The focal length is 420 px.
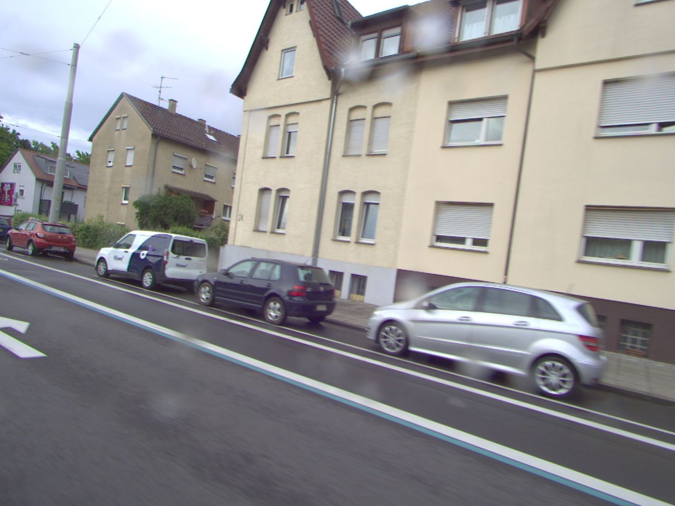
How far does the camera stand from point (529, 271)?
11.7 metres

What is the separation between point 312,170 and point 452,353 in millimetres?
11308

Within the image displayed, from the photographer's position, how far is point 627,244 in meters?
10.9

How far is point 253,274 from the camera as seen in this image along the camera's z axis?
10038mm

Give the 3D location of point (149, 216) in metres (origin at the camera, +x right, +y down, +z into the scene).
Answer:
(-11.78, -2.18, 26.23)

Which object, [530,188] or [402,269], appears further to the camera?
[402,269]

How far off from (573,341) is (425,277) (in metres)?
7.57

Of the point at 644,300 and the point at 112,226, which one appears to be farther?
the point at 112,226

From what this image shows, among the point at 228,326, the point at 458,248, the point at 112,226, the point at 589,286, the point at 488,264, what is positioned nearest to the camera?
the point at 228,326

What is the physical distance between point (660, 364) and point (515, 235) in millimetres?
4520

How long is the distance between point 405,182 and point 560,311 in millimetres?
8740

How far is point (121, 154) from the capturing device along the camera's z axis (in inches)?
1242

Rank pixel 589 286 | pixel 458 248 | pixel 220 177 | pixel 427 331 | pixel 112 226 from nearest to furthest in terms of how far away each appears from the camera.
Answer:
pixel 427 331, pixel 589 286, pixel 458 248, pixel 112 226, pixel 220 177

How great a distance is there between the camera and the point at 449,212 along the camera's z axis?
13.7 m

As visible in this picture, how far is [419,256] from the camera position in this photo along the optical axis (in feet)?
45.8

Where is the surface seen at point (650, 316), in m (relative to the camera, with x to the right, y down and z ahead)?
(7.60, 1.48, 10.08)

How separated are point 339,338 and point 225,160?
93.3 ft

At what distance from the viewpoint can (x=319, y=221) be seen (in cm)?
1666

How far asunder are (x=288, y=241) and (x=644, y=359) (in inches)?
489

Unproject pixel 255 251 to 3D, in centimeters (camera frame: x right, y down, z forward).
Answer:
(-364, -8, 1847)

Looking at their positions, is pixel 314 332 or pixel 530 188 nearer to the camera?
pixel 314 332

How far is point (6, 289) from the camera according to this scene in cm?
926

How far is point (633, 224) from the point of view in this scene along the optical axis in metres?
10.5
